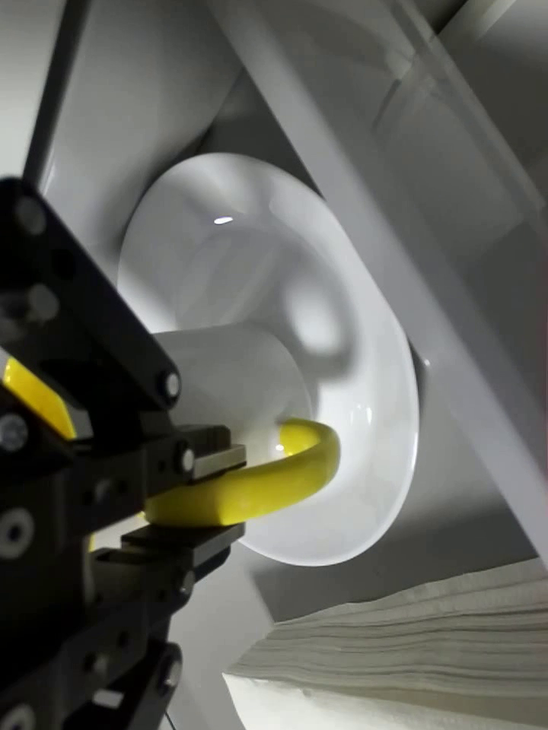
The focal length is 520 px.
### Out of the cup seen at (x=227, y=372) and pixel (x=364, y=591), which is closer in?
the cup seen at (x=227, y=372)

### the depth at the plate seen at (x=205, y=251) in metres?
0.244 m

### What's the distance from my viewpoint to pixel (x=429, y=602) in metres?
0.212 m

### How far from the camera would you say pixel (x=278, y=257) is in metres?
0.217 m

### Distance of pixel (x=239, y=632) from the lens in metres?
0.345 m

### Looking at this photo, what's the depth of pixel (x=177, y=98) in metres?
0.203 m

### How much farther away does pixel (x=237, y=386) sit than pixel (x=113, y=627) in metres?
0.098 m

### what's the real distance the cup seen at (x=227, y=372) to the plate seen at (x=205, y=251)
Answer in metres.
0.078 m

